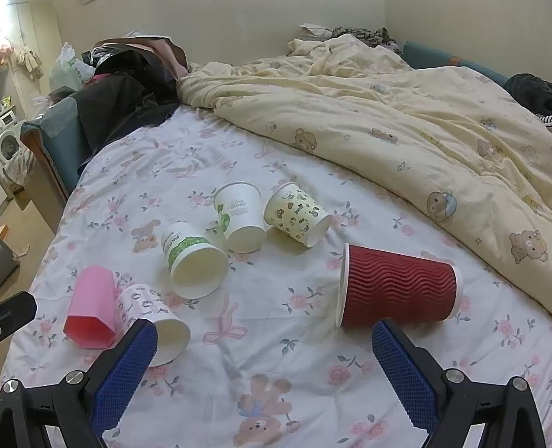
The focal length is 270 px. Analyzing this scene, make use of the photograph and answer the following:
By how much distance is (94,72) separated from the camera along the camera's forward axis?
2.904ft

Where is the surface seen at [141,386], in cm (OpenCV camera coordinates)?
(-14.2, 17.0, 21.7)

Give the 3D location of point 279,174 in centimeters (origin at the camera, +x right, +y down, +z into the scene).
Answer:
(0.6, -9.1, 49.1)

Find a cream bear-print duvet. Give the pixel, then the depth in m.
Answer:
(426, 122), 0.514 m

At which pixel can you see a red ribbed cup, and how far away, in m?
(398,286), 0.222 m

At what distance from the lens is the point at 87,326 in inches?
8.82

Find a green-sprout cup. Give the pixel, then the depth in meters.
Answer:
(238, 215), 0.338 meters

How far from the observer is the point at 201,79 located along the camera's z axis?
2.719 ft

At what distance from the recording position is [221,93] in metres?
0.713

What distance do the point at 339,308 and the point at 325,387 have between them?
8.0 centimetres

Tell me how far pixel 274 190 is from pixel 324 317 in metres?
0.250

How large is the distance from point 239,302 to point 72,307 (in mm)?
199

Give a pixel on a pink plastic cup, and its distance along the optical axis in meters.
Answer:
[90,311], 0.227 meters

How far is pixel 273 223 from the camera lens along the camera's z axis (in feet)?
1.186

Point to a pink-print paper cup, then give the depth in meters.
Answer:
(172, 335), 0.240 meters

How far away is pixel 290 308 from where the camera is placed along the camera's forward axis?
29.0cm

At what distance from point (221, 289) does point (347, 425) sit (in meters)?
0.211

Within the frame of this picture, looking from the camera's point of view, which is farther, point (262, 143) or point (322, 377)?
point (262, 143)

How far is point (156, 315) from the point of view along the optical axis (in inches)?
8.76

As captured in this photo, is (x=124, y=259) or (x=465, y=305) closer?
(x=465, y=305)

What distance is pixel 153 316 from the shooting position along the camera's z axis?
0.219 metres

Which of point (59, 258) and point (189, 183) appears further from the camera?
point (189, 183)

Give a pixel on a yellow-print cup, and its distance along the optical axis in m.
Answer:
(297, 213), 0.338 m
